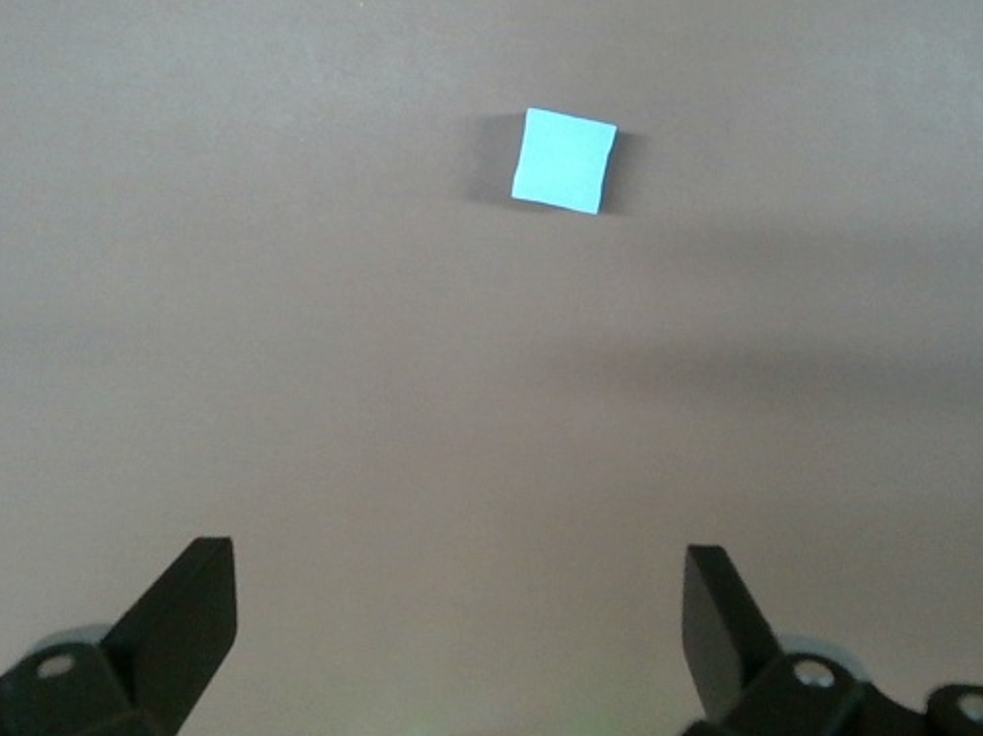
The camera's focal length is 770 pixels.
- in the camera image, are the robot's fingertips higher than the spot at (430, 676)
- Yes.
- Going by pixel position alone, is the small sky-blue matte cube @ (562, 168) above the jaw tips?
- Yes.
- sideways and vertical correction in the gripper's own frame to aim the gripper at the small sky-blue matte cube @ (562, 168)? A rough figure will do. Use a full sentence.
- The alignment correction needed for the small sky-blue matte cube @ (562, 168) in the gripper frame is 0.05 m right and 0.12 m up.
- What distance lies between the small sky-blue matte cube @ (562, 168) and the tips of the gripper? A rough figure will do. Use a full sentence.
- The distance separating the small sky-blue matte cube @ (562, 168) from the fingertips is 0.38 m.
